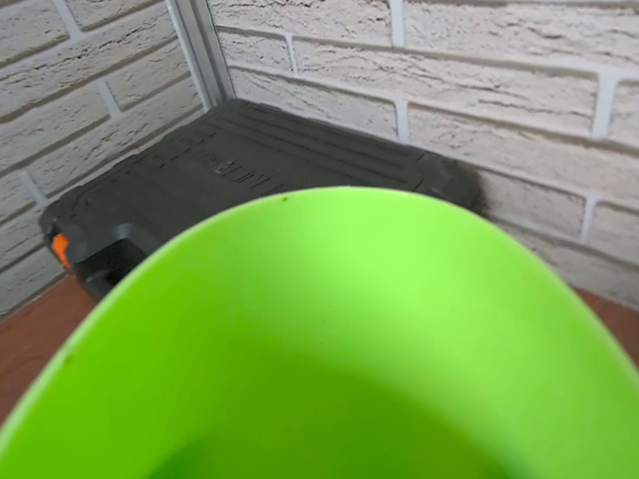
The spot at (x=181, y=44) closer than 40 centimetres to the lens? no
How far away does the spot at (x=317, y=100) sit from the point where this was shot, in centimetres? 52.6 centimetres
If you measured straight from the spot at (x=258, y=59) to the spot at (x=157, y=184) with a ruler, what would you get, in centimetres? 20.1 centimetres
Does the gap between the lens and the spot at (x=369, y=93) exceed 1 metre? no
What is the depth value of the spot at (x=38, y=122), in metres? 0.501 metres
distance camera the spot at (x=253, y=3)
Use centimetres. 50.9 centimetres
